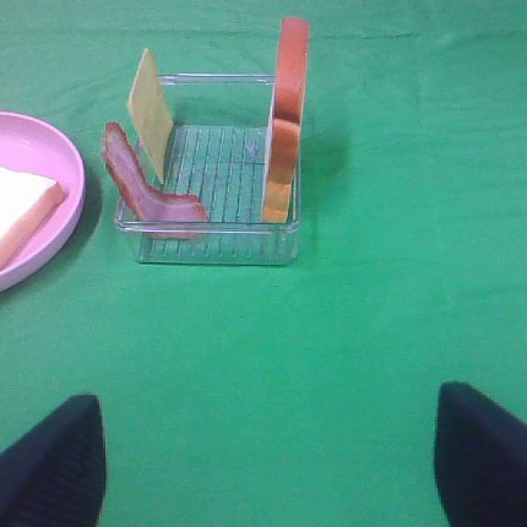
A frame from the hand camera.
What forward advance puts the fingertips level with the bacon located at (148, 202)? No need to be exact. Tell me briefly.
The approach depth from the fingertips to the bacon located at (148, 202) is about 38 cm.

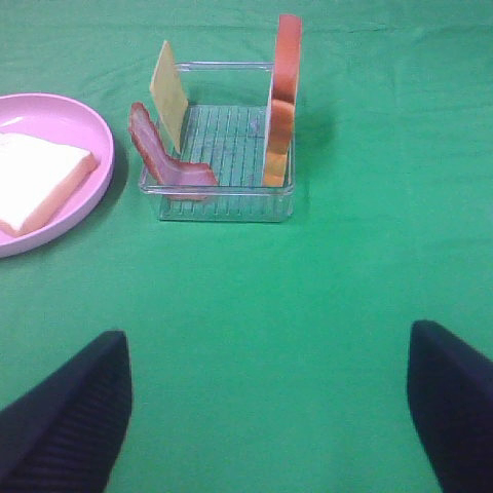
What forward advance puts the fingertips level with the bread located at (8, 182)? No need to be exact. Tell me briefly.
The approach depth from the fingertips to the bread located at (8, 182) is about 36 cm.

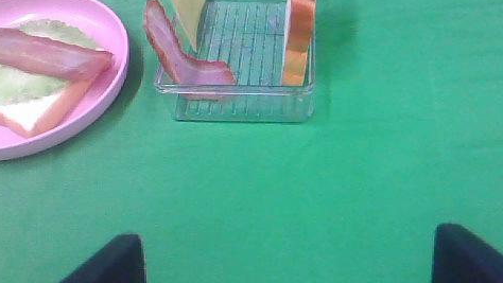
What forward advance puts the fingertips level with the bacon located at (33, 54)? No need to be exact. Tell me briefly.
The approach depth from the fingertips to the bacon located at (33, 54) is about 38 cm.

